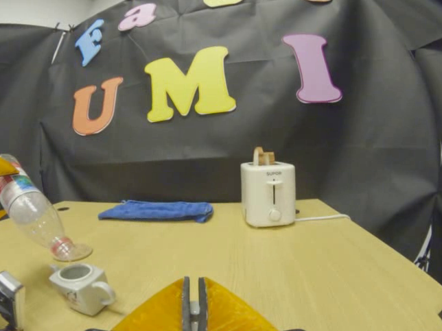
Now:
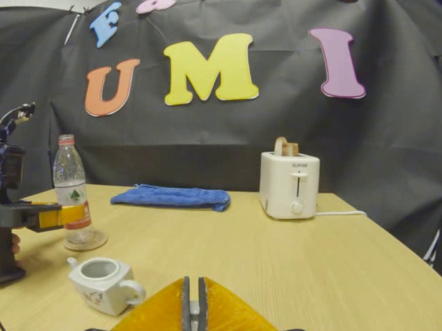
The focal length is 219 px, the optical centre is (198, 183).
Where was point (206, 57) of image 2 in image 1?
[185, 72]
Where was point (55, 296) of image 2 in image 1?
[43, 301]
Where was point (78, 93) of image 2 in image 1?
[66, 112]
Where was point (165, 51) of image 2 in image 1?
[146, 68]
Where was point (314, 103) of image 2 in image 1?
[291, 110]
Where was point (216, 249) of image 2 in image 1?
[193, 258]
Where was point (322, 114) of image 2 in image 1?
[300, 120]
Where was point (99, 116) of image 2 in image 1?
[86, 135]
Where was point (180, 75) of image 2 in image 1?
[160, 91]
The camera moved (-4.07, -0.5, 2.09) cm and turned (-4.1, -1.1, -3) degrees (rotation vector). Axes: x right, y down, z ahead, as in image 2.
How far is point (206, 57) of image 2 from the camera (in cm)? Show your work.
In image 1: (185, 72)
Lens distortion: too large to triangulate
Depth by eye ≈ 68.7 cm
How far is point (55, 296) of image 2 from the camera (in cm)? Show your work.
In image 1: (43, 301)
Lens distortion: too large to triangulate
Depth by eye ≈ 20.8 cm
